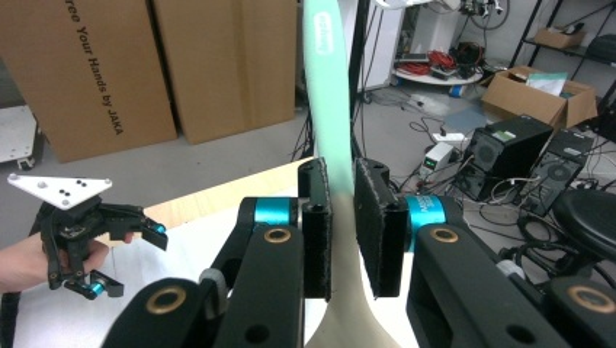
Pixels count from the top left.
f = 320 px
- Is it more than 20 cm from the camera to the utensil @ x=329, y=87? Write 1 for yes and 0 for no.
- 0
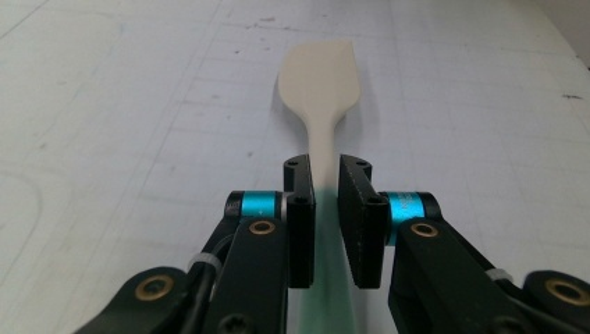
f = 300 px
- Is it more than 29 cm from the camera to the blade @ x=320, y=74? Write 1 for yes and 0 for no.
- 0
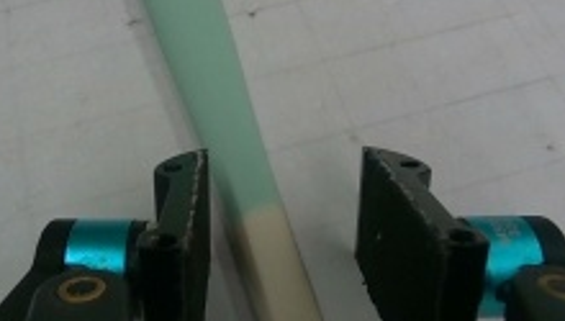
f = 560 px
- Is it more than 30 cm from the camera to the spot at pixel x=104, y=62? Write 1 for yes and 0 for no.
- 0
